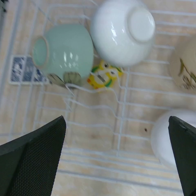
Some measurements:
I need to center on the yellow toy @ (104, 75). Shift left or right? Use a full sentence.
The yellow toy @ (104, 75) is positioned to the gripper's left.

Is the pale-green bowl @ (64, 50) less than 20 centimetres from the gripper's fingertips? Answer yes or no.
Yes

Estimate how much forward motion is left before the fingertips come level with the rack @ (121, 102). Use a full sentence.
The approach depth from the fingertips to the rack @ (121, 102) is about 14.4 centimetres.

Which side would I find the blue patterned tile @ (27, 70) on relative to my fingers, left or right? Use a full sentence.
In this image, the blue patterned tile @ (27, 70) sits on the gripper's left.

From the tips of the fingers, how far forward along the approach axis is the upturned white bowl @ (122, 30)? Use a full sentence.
Depth-wise, along the approach, the upturned white bowl @ (122, 30) lies in front of the fingers by 15.9 centimetres.

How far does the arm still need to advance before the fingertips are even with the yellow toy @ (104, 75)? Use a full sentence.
The approach depth from the fingertips to the yellow toy @ (104, 75) is about 18.3 centimetres.

